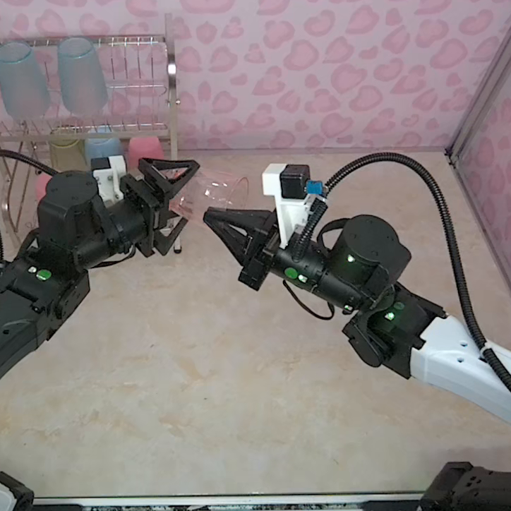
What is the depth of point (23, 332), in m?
0.522
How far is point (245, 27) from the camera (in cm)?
103.1
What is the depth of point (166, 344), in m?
0.934
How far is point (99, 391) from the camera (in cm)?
88.6
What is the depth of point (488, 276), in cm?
103.6
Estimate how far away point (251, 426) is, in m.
0.848
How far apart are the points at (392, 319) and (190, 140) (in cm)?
75.8
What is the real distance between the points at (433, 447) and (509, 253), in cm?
47.8
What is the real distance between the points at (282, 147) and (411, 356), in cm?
77.0
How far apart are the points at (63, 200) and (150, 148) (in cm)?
48.6
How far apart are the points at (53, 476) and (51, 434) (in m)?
0.060
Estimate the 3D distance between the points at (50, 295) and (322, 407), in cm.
54.0
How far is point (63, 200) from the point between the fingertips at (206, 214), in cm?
19.0
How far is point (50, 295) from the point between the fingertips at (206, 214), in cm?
21.9
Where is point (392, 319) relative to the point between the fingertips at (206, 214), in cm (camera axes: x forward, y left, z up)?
-9.8, -19.4, -11.0
